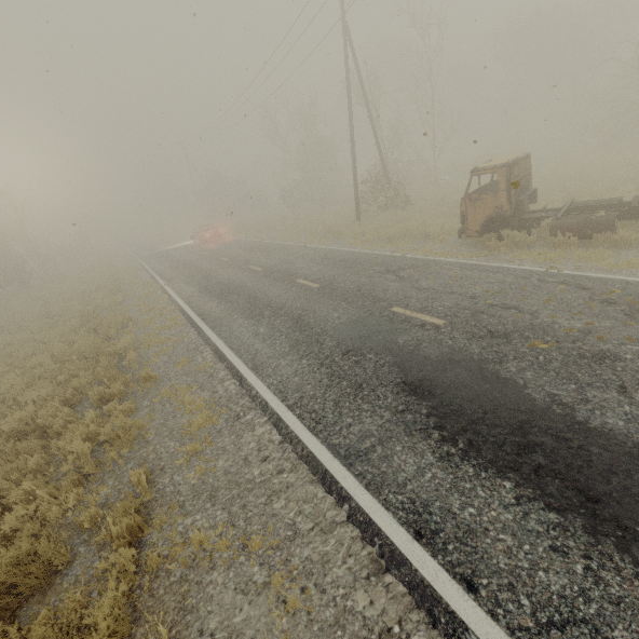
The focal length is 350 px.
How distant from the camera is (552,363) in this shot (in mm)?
5143

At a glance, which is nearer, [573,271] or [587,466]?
[587,466]

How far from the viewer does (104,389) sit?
8.04 metres

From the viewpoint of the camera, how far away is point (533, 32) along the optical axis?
32231 millimetres

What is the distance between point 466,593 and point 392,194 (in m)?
21.1

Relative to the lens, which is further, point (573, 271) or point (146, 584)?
point (573, 271)

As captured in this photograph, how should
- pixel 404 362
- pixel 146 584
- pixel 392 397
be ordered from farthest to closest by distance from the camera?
pixel 404 362
pixel 392 397
pixel 146 584

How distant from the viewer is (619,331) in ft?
17.9

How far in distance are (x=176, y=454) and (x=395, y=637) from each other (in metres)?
4.12

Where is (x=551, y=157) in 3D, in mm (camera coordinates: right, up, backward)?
(18229, 12835, -26836)

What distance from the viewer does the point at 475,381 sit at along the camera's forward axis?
17.1 ft

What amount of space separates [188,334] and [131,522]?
695 centimetres

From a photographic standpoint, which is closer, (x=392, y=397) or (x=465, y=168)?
(x=392, y=397)

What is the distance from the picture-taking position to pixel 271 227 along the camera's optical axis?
28718 millimetres

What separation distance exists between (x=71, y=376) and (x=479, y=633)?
10.8 meters

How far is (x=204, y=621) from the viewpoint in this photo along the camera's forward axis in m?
3.44

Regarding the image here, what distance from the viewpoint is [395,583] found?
10.8 ft

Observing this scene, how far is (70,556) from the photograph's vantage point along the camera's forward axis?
4.51 metres

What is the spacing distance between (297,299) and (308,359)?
3723 mm

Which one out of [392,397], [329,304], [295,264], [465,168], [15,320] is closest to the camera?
[392,397]

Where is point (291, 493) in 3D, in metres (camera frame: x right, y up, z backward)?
(-0.35, -2.23, -4.51)

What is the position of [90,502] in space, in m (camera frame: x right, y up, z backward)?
(-3.42, -2.72, -5.24)
